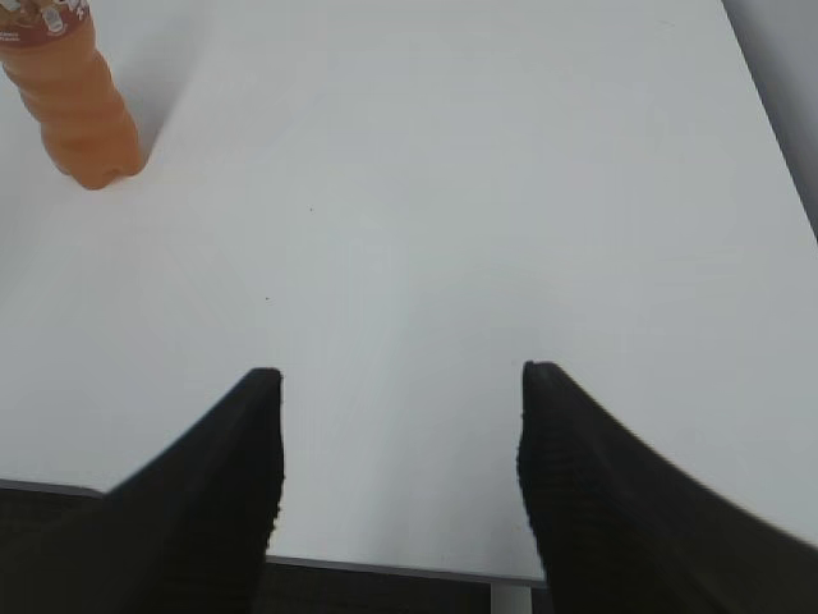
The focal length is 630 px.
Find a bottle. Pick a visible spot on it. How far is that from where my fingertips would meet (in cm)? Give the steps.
Where the fingertips would meet: at (405, 415), depth: about 12.1 cm
Bottle: at (53, 60), depth: about 37.4 cm
Forward = object depth - fingertip depth = 37.4 - 12.1 = 25.3 cm
Right of the fingertips: about -21.1 cm
Down from the fingertips: about -15.7 cm
Total distance = sqrt(forward^2 + right^2 + down^2) = sqrt(25.3^2 + (-21.1)^2 + (-15.7)^2) = 36.5 cm
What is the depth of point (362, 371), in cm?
37.6
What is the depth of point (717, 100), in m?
0.54
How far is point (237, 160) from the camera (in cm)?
47.7
